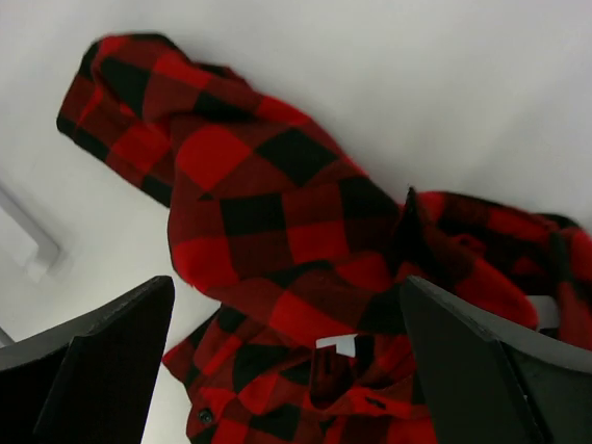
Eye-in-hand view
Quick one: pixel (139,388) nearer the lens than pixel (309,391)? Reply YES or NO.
YES
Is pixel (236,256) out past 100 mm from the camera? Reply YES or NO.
YES
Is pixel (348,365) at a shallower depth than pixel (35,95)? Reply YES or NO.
YES
